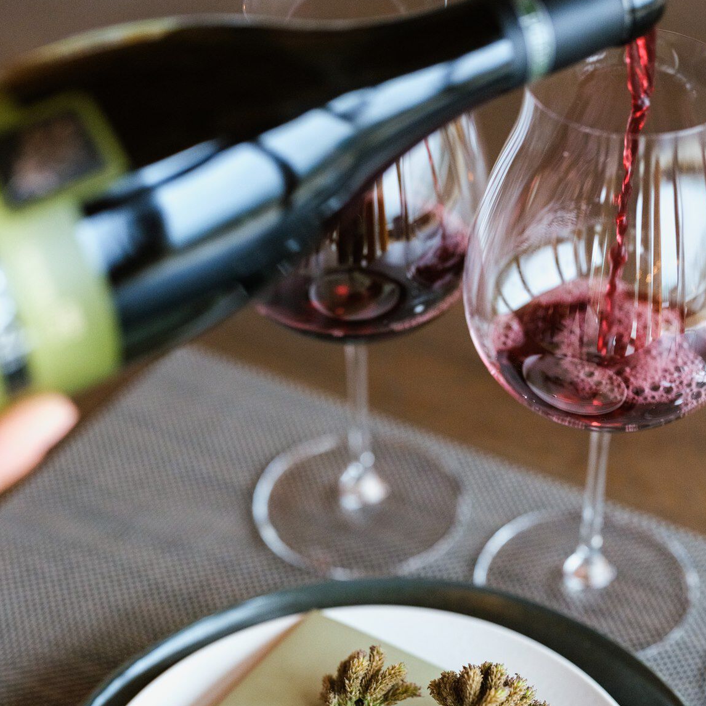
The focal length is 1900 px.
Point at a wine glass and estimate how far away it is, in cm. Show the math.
Pixel: (615, 304)
Opposite edges: (585, 616), (641, 41)
Size in pixels = sqrt((641 - 585)^2 + (616 - 41)^2) = 578 px
Physical size ≈ 22.9 cm
Distance from the camera = focal length * physical size / size in pixels = 1900 * 22.9 / 578 = 75.3 cm
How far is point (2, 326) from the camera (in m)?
0.619
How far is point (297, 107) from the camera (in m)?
0.688
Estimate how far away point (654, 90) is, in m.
0.752
